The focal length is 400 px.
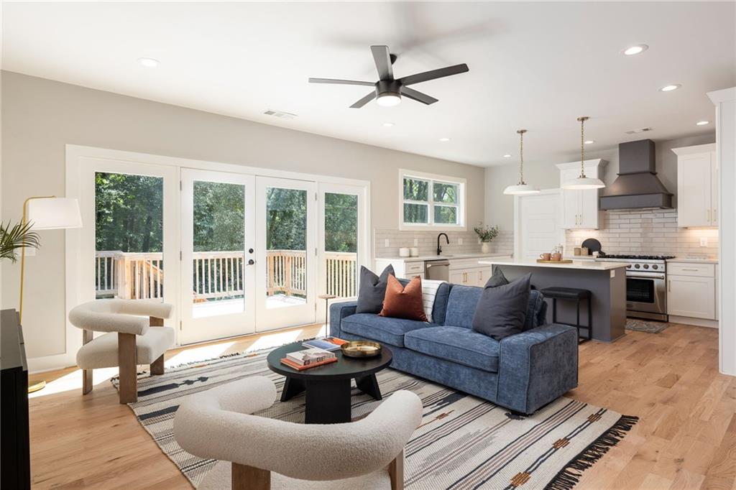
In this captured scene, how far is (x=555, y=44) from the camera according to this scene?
305cm

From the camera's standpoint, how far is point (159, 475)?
82.1 inches

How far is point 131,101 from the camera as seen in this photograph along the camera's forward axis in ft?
13.6

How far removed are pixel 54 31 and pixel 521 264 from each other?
4972mm

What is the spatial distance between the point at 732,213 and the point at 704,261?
230cm

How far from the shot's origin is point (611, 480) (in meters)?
2.01

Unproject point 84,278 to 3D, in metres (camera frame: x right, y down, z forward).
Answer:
(-2.76, 0.33, 3.90)

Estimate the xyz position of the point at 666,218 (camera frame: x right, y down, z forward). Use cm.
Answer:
(465, -42, 624)

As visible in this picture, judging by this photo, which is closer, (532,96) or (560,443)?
(560,443)

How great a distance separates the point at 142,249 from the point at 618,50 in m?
4.76

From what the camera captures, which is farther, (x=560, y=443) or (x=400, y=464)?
(x=560, y=443)

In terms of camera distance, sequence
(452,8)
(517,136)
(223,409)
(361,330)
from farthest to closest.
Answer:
(517,136)
(361,330)
(452,8)
(223,409)

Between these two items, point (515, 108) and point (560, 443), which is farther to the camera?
point (515, 108)

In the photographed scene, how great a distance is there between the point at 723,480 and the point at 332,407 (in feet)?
6.76

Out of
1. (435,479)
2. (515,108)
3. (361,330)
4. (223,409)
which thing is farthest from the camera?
(515,108)

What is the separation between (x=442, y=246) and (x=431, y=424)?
5258 mm

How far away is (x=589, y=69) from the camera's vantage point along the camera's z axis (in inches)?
139

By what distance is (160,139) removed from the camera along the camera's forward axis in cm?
434

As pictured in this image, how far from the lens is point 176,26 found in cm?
277

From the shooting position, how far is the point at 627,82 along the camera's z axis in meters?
3.82

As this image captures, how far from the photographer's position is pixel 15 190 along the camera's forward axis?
3547mm

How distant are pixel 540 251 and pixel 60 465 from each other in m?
7.48

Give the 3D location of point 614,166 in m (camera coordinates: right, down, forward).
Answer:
(4.12, -1.32, 6.70)
